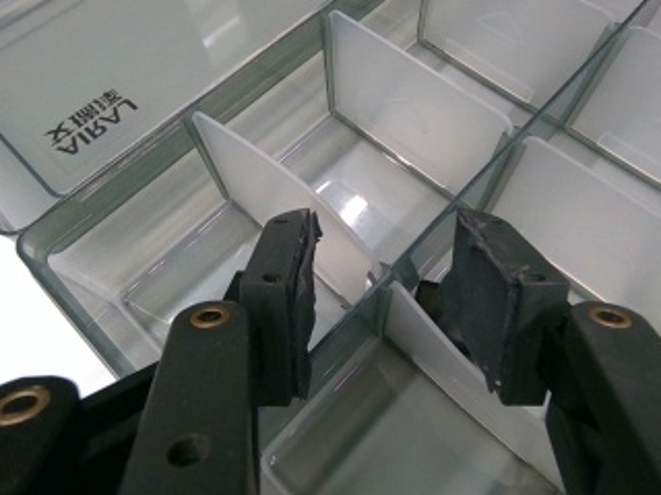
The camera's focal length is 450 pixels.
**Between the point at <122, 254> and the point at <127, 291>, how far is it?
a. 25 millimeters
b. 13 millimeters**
b. 13 millimeters

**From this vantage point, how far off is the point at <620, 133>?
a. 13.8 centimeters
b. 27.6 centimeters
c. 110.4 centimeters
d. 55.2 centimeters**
a. 13.8 centimeters

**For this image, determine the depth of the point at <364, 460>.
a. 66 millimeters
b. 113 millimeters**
b. 113 millimeters

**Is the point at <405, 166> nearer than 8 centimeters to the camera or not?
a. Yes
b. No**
b. No

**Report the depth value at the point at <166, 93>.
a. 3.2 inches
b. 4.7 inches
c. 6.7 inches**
c. 6.7 inches

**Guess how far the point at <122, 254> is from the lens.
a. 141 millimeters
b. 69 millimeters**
a. 141 millimeters

